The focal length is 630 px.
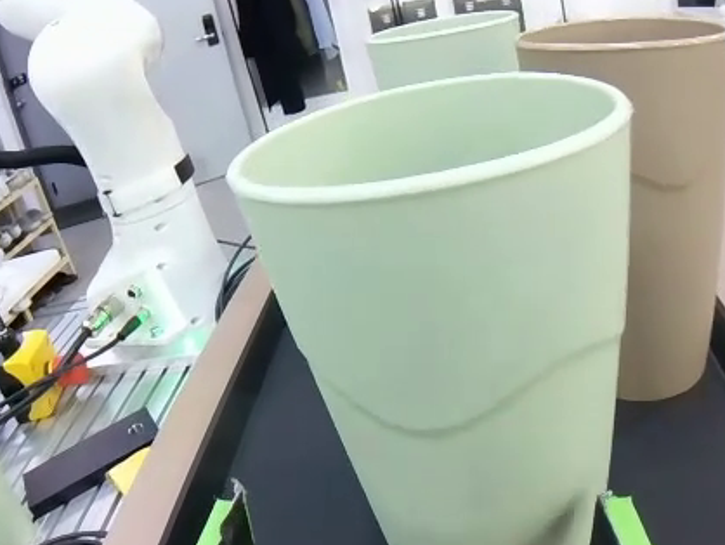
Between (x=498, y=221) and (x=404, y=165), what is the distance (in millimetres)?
79

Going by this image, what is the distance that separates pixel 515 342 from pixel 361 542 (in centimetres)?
14.7

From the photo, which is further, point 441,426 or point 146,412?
point 146,412

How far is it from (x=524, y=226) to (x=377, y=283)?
0.026 meters

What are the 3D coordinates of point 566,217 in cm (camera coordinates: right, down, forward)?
(3.4, -1.0, 10.3)

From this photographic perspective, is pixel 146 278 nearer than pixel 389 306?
No

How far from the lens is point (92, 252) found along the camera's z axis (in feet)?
11.290

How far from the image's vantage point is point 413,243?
0.329ft

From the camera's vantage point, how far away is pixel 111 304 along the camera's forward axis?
2.303ft

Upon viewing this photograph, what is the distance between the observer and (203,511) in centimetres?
25.6

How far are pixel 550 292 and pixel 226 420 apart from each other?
9.15 inches

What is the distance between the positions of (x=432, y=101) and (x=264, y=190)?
7.4 centimetres

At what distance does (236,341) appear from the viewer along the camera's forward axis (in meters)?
0.389

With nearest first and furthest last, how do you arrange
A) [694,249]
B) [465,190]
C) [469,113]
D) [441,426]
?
[465,190], [441,426], [469,113], [694,249]

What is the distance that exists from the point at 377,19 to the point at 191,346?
340.9 centimetres

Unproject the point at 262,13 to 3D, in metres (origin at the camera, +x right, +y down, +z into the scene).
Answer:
(-0.619, -1.573, 3.578)

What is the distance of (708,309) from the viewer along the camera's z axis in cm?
24.2

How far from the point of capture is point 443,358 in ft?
0.368

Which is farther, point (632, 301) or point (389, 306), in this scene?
point (632, 301)

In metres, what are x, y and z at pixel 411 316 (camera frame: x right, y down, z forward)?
(0.008, 0.008, 0.108)

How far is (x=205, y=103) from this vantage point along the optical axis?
3.955 m

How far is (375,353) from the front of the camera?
0.379 feet

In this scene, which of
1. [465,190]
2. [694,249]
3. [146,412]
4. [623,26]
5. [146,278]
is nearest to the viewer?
[465,190]
